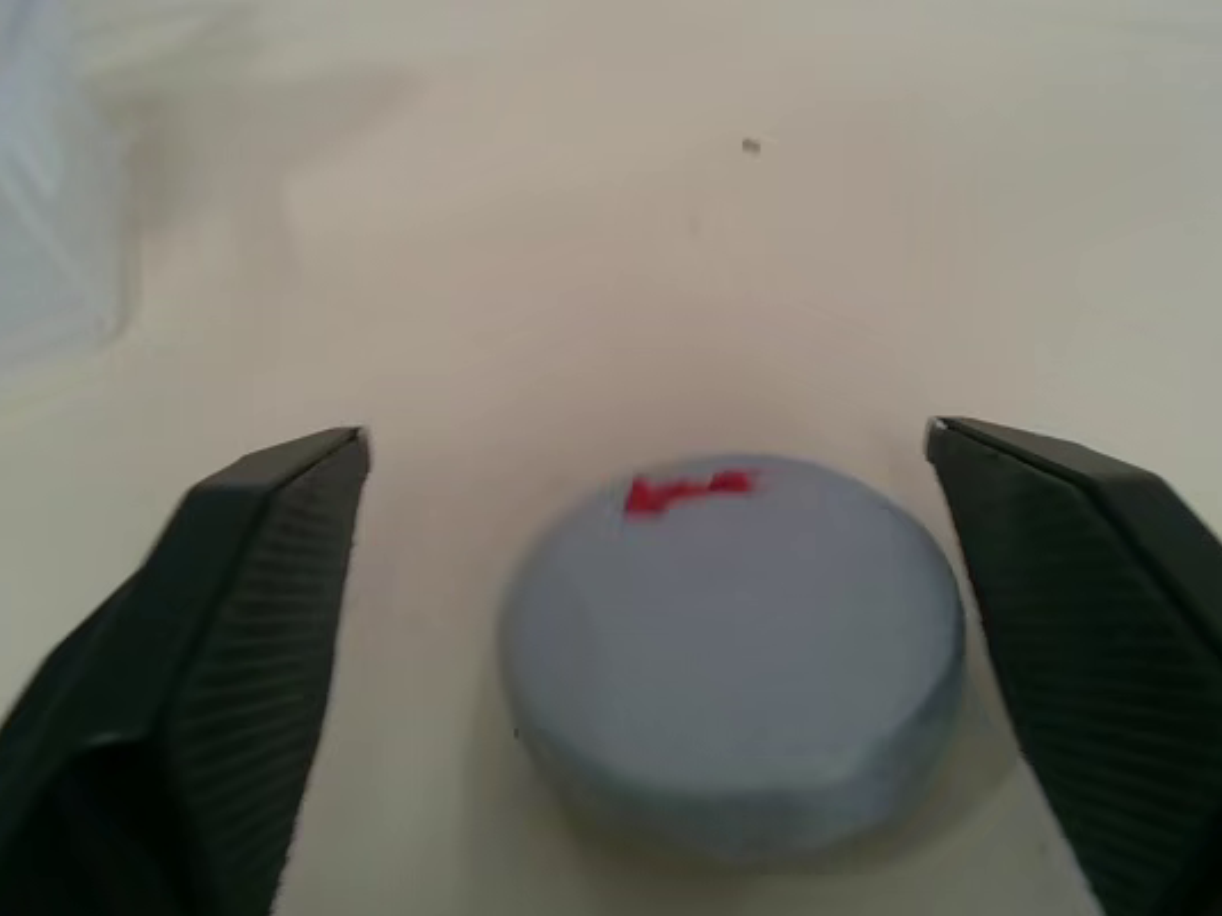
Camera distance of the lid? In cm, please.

8.3

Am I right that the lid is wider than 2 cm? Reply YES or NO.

YES

